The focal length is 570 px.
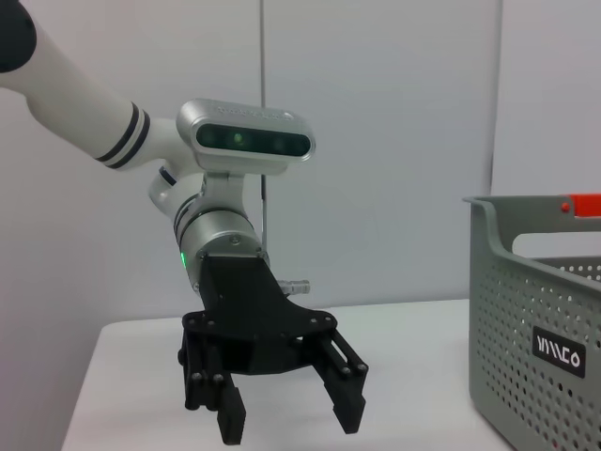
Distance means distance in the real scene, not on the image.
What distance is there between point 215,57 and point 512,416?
2.009 ft

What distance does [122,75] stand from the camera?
80.5cm

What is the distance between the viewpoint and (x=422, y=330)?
78.5 centimetres

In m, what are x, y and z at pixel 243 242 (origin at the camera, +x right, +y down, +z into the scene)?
(-0.049, 0.012, 0.442)

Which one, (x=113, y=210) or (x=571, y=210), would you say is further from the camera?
(x=113, y=210)

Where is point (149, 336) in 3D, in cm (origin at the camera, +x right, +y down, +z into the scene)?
(-21.2, 14.9, 77.5)

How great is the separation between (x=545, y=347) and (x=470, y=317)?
0.125 m

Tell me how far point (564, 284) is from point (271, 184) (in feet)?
1.784

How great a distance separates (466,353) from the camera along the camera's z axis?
2.282ft

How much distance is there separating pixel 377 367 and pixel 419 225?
1.076ft

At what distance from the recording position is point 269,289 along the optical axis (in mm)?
393

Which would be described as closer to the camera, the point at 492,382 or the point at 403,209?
the point at 492,382

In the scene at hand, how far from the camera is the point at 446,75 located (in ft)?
2.909

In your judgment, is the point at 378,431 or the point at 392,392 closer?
the point at 378,431

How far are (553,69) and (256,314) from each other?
0.632 metres

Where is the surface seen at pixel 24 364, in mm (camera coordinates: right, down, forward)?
(-411, 200, 838)

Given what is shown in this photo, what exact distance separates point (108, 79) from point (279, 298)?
0.552 metres

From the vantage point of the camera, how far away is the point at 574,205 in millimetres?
587

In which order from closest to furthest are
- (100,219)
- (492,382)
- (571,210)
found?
(492,382), (571,210), (100,219)

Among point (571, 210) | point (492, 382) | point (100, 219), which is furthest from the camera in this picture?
point (100, 219)

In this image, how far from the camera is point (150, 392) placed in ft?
1.960

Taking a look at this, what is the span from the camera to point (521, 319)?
44.6 cm

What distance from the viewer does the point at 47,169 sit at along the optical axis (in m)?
0.803
